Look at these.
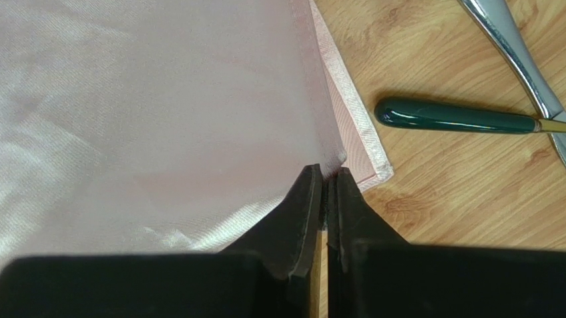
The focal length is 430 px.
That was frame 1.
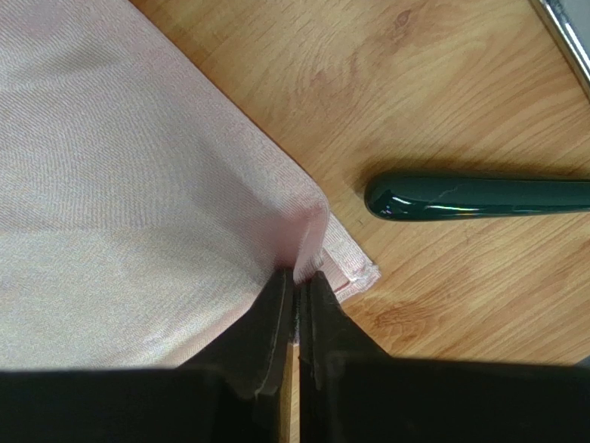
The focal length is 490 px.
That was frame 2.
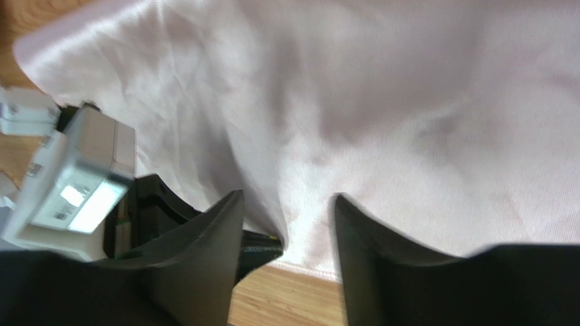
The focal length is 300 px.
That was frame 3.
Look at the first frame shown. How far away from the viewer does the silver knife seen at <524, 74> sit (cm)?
I'd say 19.6 centimetres.
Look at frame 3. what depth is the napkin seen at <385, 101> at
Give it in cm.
16.0 centimetres.
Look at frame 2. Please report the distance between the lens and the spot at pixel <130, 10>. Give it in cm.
9.7 centimetres or so.
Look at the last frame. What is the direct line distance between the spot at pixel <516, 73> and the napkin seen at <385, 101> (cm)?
5.7 centimetres
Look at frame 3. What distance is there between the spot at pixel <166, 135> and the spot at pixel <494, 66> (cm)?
About 23.6 centimetres.
